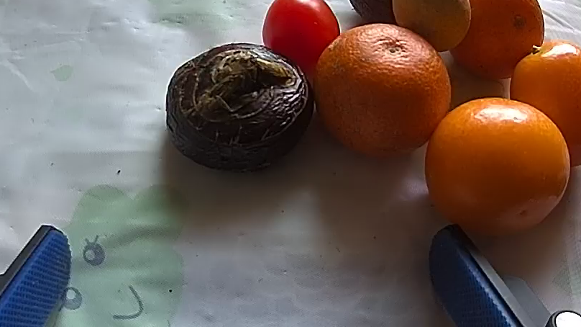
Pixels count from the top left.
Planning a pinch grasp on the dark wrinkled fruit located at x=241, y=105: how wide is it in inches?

It's about 1.6 inches across.

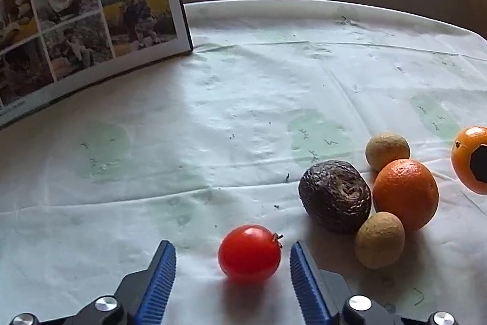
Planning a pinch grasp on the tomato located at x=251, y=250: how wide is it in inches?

It's about 1.1 inches across.

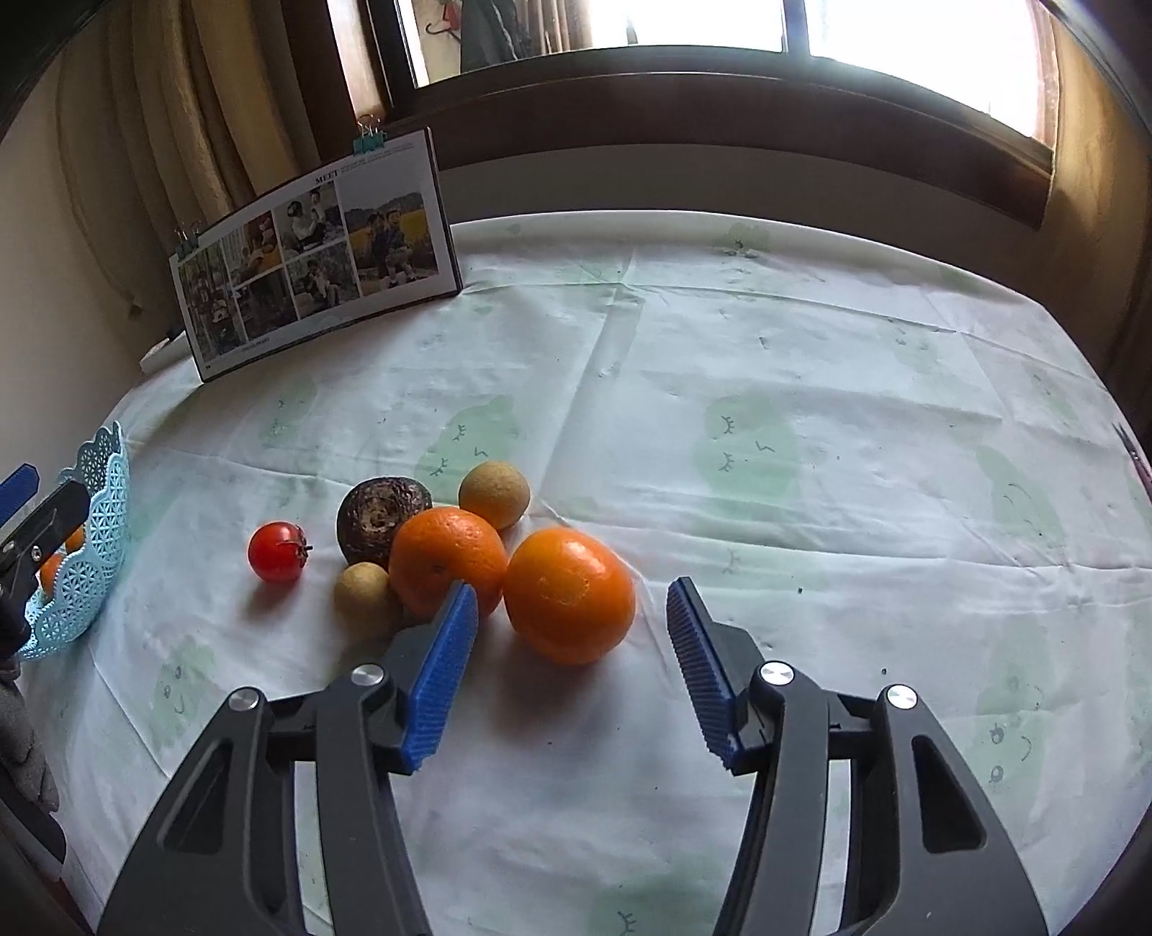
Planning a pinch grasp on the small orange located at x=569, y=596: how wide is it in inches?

It's about 1.6 inches across.

